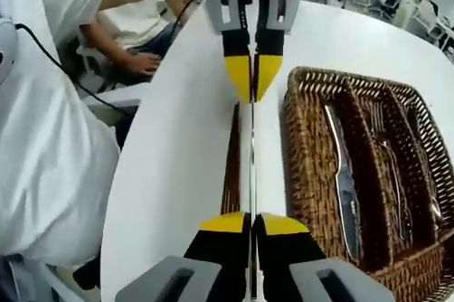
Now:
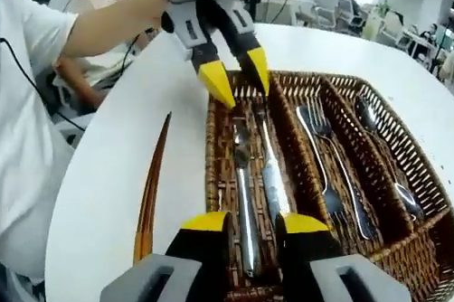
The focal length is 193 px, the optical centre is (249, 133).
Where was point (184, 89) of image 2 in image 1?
hidden
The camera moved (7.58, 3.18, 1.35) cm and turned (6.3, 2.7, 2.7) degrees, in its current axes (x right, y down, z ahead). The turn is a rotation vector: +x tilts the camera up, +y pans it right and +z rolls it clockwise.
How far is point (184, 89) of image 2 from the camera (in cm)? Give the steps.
In image 1: hidden, so can't triangulate
Depth ~ 28.0 cm
